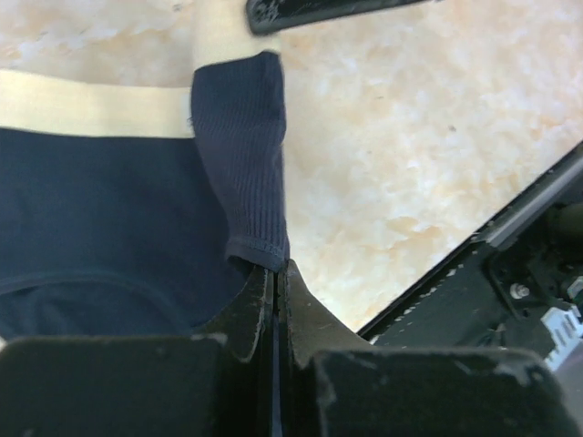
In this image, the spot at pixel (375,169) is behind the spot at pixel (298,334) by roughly 237mm.
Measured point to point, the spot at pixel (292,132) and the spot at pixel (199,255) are 115mm apart.
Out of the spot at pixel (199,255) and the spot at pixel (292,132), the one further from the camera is the spot at pixel (292,132).
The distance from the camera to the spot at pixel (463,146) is 356mm.
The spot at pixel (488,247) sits 345mm from the camera.
